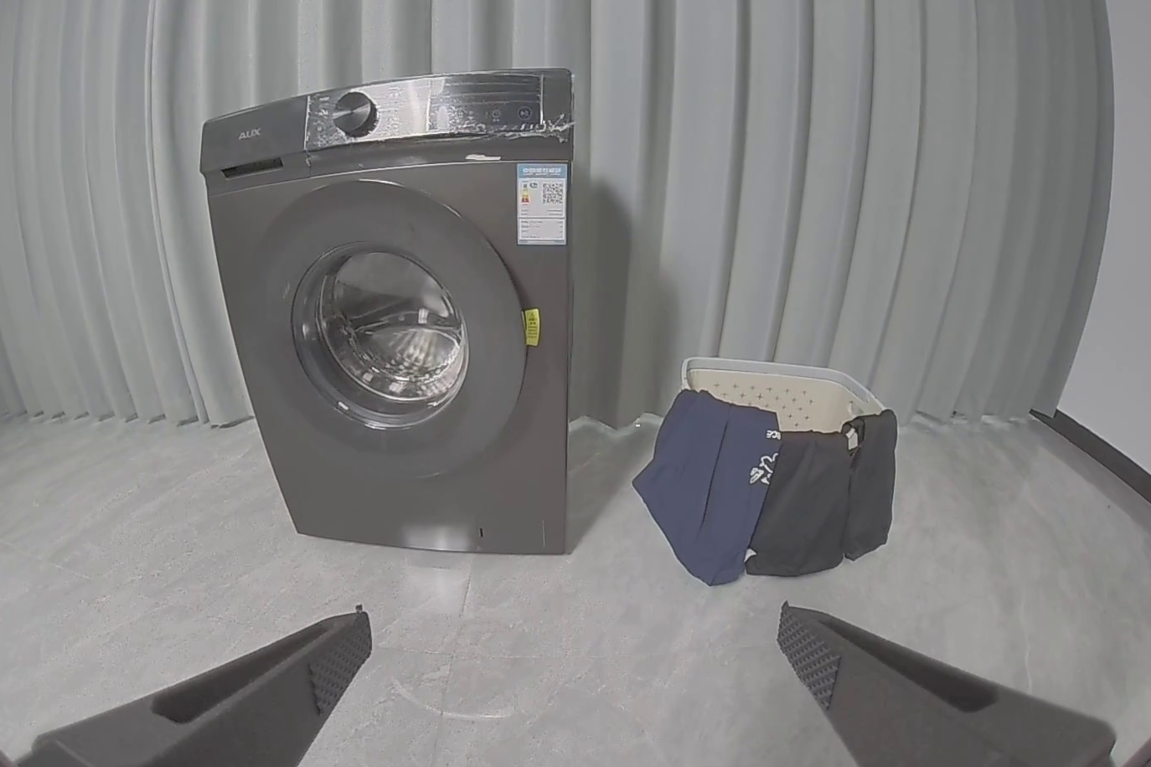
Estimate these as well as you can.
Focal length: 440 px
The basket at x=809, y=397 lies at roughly 35.0 inches from the camera.
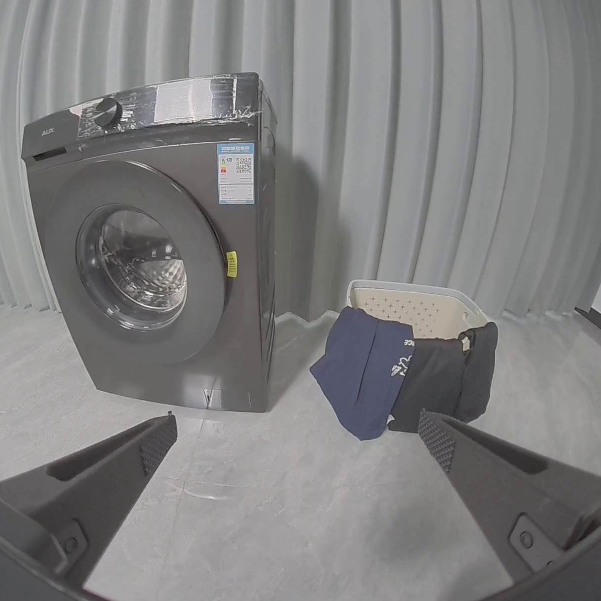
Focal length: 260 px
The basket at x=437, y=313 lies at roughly 30.6 inches from the camera.
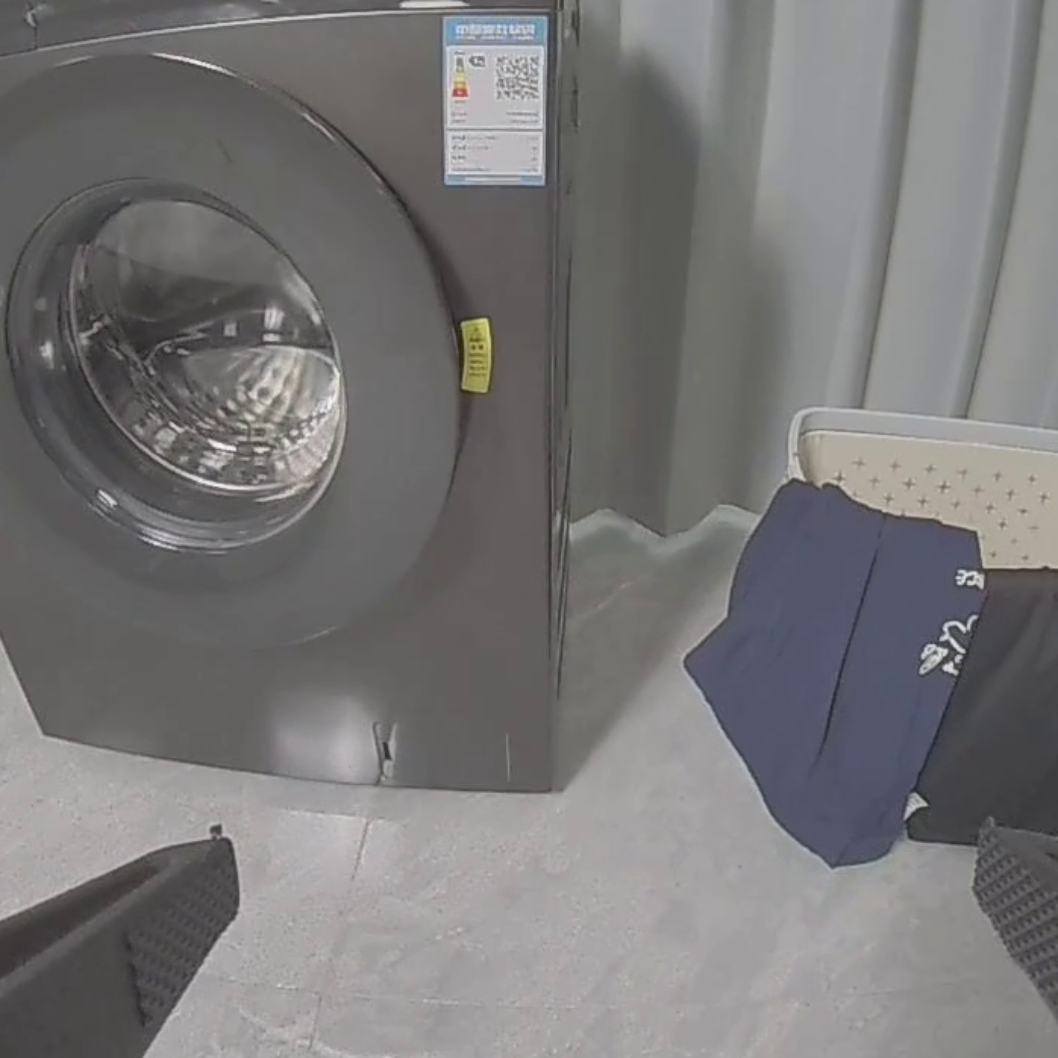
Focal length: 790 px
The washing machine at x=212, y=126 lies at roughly 17.9 inches from the camera.
